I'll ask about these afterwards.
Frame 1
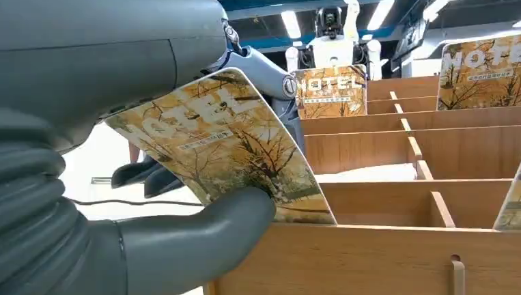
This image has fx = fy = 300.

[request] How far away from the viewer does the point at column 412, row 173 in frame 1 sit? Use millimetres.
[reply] 152
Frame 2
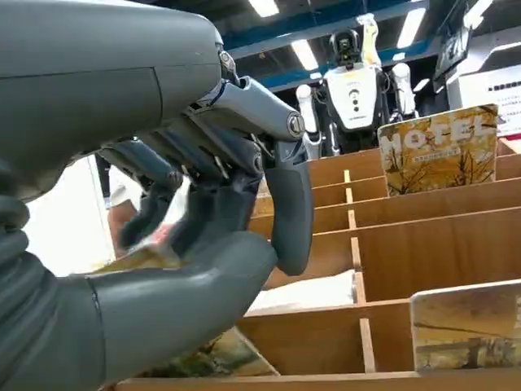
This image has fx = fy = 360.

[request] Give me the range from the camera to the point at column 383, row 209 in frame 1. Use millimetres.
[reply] 133
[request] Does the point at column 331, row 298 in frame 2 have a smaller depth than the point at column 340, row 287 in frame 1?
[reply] nope
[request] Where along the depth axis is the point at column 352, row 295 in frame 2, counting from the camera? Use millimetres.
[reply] 147
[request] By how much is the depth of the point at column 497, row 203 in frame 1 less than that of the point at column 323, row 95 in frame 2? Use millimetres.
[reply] 1967
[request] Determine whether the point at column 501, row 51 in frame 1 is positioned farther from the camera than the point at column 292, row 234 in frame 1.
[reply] yep
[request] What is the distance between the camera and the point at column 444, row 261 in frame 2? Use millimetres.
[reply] 160
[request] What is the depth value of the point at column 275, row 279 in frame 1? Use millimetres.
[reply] 124
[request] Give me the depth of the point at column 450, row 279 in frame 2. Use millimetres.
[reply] 161
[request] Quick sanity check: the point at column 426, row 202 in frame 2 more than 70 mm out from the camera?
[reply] yep
